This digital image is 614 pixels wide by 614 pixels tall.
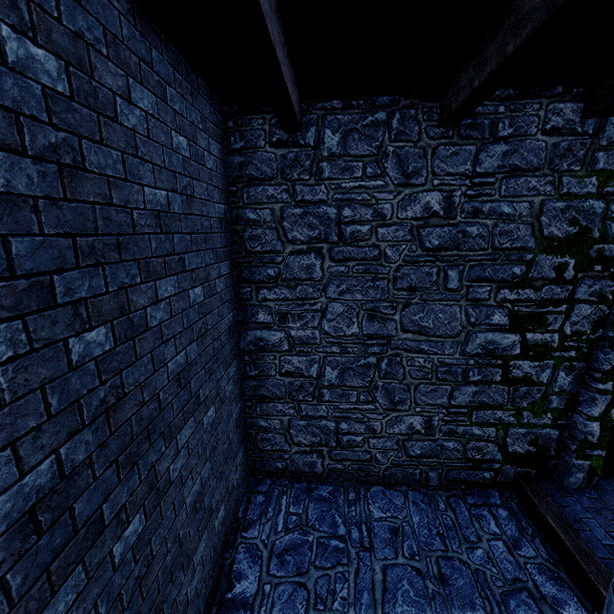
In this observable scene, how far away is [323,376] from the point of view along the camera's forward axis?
16.3 ft

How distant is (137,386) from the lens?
7.69 ft

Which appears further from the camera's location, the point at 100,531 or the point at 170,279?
the point at 170,279

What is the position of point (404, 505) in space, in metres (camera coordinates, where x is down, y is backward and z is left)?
(3.20, -4.95, -1.57)

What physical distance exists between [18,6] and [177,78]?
168 centimetres

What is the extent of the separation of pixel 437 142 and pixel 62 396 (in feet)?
15.4

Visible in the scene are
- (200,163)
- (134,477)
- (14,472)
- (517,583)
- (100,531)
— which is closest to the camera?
(14,472)

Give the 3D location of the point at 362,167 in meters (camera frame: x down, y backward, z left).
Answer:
(-1.90, -4.18, -0.75)

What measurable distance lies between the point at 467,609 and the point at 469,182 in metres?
5.23

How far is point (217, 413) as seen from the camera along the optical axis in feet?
13.0

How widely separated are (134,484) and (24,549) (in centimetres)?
84

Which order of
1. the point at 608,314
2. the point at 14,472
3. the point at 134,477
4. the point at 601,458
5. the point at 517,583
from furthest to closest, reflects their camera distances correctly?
1. the point at 601,458
2. the point at 608,314
3. the point at 517,583
4. the point at 134,477
5. the point at 14,472

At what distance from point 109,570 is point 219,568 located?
2.60 m

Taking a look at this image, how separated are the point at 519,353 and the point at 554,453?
6.12ft

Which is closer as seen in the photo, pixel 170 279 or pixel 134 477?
pixel 134 477

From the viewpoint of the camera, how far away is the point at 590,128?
12.7ft

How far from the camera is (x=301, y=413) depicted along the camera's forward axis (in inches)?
203

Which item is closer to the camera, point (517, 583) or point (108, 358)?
point (108, 358)

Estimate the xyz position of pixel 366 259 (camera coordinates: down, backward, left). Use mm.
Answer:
(-691, -4469, -873)

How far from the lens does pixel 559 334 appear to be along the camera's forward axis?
14.7 ft

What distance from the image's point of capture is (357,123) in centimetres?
406

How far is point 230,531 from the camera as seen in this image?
14.7 feet

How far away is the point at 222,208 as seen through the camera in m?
4.11
